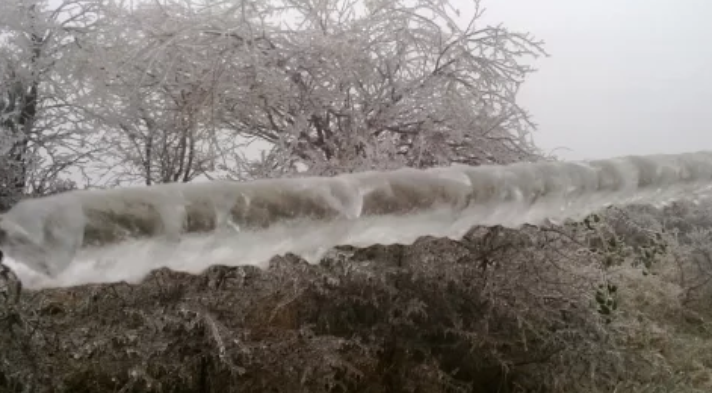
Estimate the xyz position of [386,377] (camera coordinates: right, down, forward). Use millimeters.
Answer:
(153, 886, 3243)

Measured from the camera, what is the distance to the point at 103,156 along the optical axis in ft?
15.5

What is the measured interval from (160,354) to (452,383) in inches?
54.1

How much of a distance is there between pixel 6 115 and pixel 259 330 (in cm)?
241

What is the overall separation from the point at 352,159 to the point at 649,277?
3.11 meters

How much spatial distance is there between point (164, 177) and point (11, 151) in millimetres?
926

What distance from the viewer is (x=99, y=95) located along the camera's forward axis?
4.50m

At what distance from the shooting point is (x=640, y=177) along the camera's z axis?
1.08m

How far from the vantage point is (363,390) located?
3.11m

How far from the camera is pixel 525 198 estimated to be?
950 mm

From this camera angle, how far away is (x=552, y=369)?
3343mm

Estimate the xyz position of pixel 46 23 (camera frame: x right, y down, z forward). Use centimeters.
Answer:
(-215, -121, 469)

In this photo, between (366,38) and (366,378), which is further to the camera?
(366,38)

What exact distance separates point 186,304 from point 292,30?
79.7 inches

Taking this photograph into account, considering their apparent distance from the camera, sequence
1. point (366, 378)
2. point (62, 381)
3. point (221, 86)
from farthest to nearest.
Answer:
point (221, 86) > point (366, 378) > point (62, 381)

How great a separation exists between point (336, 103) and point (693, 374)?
103 inches

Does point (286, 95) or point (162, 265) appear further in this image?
point (286, 95)

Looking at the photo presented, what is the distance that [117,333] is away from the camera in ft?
8.77

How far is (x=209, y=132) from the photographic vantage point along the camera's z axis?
13.7 ft

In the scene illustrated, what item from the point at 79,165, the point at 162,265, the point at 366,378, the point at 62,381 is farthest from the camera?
the point at 79,165

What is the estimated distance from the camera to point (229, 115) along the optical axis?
4.15 metres

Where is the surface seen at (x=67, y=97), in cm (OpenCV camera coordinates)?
(-198, -69, 464)

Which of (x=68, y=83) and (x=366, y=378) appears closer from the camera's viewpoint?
(x=366, y=378)
